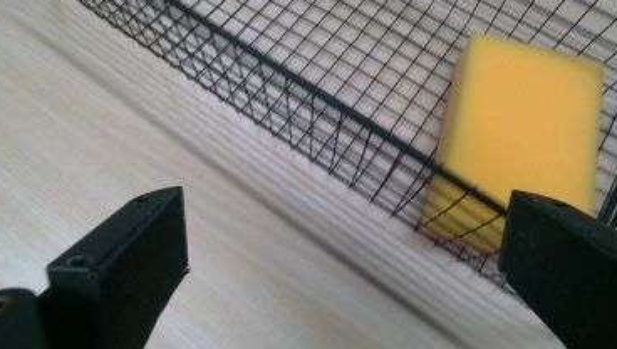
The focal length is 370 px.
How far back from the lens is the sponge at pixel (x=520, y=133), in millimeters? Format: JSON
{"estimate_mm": 175}
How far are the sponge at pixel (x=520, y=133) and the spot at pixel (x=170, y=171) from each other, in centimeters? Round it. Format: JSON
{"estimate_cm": 18}
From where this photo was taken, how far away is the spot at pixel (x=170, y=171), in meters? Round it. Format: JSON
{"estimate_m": 0.20}
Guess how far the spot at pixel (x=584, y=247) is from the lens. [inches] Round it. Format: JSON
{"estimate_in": 3}
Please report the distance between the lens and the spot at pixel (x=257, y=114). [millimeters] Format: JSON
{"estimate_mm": 215}
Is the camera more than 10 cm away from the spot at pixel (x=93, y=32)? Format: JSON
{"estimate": true}
